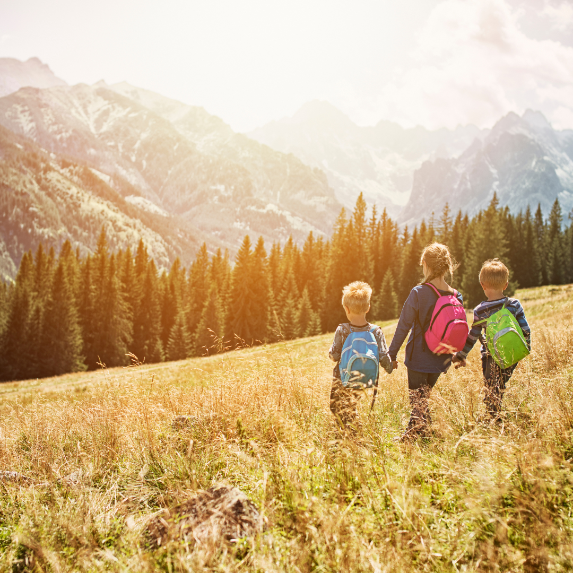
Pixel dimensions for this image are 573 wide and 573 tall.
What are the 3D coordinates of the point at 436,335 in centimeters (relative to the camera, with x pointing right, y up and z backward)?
(179, -58, -399)

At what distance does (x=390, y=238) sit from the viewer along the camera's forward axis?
61594 millimetres

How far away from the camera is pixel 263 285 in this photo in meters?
46.7

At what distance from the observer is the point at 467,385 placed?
4.98 metres

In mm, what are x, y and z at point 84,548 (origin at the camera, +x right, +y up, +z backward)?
(-1642, -2130, -2725)

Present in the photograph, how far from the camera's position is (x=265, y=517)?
2.61 metres

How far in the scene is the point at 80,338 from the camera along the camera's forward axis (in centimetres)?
4759

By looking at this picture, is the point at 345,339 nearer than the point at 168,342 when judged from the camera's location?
Yes

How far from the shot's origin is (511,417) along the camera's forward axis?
12.2 feet

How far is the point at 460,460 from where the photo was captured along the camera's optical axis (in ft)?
10.3

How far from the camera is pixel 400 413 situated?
195 inches

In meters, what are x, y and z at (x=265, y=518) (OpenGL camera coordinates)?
(-0.17, -1.81, -2.62)

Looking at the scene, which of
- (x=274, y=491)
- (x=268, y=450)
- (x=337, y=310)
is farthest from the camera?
(x=337, y=310)

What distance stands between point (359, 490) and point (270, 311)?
40.9m

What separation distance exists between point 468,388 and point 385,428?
1.39 meters

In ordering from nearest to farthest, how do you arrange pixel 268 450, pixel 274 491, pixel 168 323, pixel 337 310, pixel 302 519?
pixel 302 519
pixel 274 491
pixel 268 450
pixel 337 310
pixel 168 323

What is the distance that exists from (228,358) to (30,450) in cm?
310

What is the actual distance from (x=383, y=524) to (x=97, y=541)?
2.38 m

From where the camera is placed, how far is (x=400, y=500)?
8.77ft

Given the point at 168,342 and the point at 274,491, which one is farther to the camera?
the point at 168,342

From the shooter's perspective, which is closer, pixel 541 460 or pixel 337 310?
pixel 541 460

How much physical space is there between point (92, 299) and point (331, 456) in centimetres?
5712

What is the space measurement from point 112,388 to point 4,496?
8.58 ft
